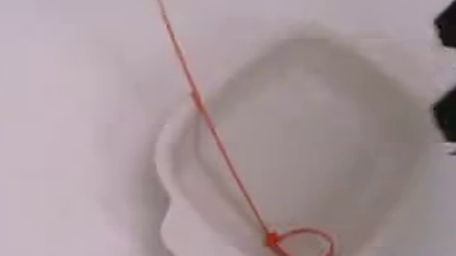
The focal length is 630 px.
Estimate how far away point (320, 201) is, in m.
0.418
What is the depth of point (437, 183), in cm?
44.8
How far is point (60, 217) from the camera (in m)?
0.373
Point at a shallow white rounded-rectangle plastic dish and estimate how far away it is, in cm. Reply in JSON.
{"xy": [327, 138], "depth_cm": 44.4}
